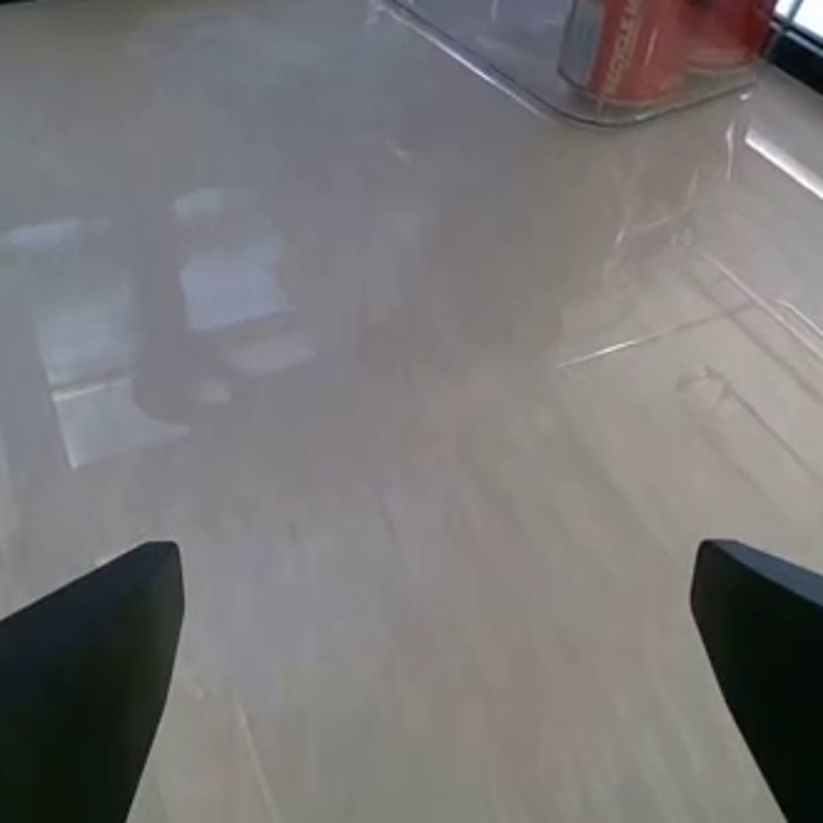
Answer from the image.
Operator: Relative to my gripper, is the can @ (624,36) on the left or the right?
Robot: I'm going with right.
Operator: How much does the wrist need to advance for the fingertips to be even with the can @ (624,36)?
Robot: Around 34.2 cm to go.
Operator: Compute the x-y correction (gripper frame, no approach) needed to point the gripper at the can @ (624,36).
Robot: It's 11.3 cm right and 10.0 cm up in the gripper's frame.
